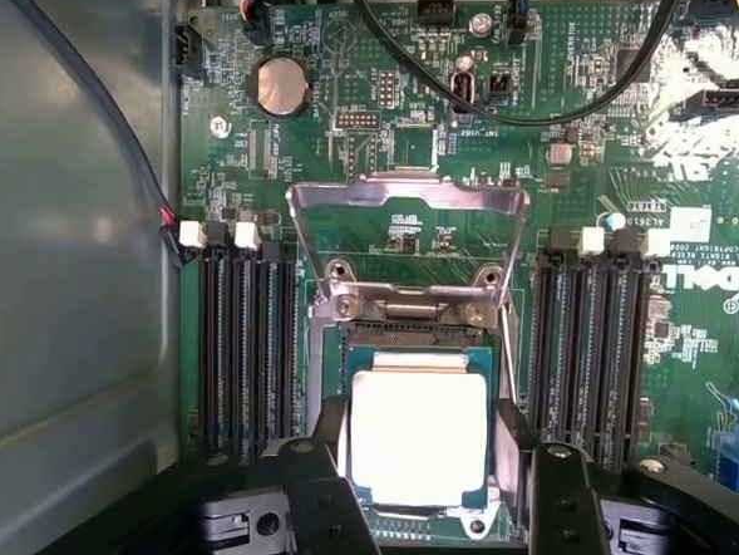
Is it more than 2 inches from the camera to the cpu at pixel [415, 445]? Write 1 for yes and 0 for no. 1
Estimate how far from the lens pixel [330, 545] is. Roughly 74 millimetres.
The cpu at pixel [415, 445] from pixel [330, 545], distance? Roughly 71 millimetres.
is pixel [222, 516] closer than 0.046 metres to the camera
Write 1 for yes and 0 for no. 0
